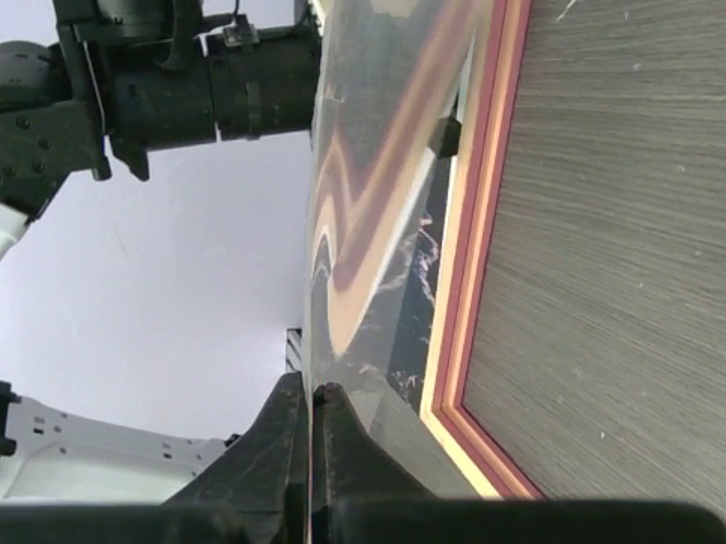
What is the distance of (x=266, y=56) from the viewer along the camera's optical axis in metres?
0.35

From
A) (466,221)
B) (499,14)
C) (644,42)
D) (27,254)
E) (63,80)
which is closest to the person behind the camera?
(644,42)

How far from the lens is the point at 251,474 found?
85 mm

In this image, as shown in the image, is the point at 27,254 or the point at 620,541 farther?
the point at 27,254

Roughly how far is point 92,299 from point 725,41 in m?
0.73

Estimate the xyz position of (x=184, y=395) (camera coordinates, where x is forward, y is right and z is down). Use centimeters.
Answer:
(87.9, -24.8, 17.2)

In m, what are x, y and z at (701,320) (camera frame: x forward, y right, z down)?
(0.269, 0.136, 0.020)

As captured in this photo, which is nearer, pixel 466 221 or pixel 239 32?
pixel 239 32

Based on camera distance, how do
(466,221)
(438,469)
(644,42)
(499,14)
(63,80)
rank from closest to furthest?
(644,42)
(63,80)
(499,14)
(466,221)
(438,469)

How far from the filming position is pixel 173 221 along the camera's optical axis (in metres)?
0.80

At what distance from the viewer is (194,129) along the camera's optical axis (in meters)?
0.35

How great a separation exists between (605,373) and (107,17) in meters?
0.29

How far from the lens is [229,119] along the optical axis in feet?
1.15

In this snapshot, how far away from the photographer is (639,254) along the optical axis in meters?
0.30

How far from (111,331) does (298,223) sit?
0.28 metres

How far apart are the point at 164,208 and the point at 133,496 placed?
0.40m

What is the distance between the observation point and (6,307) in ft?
2.49

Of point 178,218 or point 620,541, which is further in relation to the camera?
point 178,218

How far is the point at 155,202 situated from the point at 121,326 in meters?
0.17

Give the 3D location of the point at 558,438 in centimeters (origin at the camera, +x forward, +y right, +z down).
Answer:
(35.4, 10.6, 9.1)

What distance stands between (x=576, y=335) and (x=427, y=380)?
0.15 meters

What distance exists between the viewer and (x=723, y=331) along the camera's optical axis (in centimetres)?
25.9

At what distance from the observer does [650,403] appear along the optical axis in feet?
0.96
